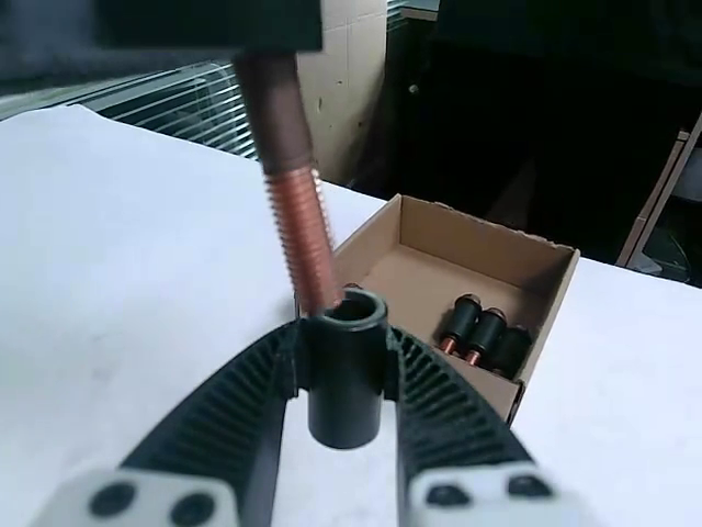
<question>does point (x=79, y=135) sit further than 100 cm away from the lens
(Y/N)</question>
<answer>N</answer>
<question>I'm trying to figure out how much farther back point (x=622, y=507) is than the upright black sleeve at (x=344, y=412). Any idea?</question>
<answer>approximately 13.9 cm</answer>
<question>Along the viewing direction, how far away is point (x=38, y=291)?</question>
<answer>approximately 37.5 cm</answer>
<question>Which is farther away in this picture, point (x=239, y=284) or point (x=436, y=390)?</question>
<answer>point (x=239, y=284)</answer>
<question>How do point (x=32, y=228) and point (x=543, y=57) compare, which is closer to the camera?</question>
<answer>point (x=32, y=228)</answer>
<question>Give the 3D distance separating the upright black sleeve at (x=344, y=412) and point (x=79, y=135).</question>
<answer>approximately 60.6 cm</answer>
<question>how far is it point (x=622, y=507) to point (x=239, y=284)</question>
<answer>approximately 29.3 cm</answer>
